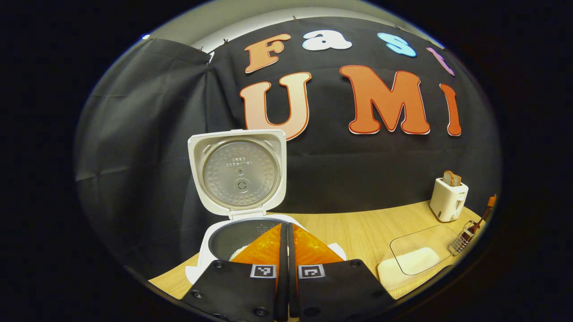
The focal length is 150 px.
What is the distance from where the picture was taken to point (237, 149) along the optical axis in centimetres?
31.8

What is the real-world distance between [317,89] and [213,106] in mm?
566

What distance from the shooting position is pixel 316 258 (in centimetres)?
7.9

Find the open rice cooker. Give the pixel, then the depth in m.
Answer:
(233,235), 0.304 m

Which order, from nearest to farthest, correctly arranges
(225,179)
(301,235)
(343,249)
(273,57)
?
(301,235) → (225,179) → (343,249) → (273,57)

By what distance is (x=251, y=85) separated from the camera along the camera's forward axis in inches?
21.62

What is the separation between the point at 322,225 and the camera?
538 millimetres

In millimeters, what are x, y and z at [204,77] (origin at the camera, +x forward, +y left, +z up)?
(653, 529, 634)

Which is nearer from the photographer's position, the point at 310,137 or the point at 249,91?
the point at 310,137

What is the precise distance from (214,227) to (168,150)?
478 mm

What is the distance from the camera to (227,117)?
0.685m

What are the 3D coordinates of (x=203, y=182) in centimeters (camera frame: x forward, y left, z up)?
(30.1, 20.0, -5.3)

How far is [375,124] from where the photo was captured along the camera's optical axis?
0.400m

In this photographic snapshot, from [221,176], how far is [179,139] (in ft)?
1.482

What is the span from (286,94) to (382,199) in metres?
0.636

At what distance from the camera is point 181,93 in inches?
20.83

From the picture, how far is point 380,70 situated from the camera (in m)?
0.328

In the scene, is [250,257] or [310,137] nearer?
[250,257]
